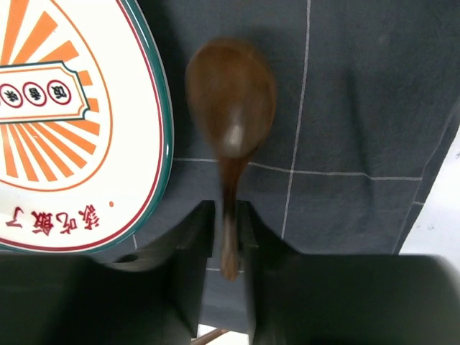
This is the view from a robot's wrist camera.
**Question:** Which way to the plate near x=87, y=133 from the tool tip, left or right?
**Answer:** left

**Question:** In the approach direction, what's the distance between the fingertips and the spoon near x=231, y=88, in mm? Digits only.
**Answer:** 15

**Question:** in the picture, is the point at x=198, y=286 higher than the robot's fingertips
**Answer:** no

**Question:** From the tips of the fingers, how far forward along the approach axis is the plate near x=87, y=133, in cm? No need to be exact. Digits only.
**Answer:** 3

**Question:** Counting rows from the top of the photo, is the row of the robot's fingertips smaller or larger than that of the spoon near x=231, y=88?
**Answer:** larger

